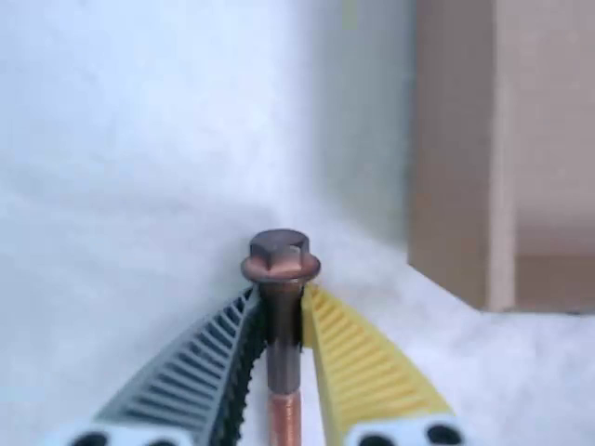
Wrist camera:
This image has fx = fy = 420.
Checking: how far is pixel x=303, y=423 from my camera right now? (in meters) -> Roughly 0.149 m.
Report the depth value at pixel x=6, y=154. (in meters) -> The depth is 0.133 m.
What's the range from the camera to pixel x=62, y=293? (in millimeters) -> About 142 mm.
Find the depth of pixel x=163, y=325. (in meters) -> That's 0.144 m.
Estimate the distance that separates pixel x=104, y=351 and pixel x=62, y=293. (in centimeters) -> Estimated: 2.4 cm.
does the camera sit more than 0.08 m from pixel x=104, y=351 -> Yes
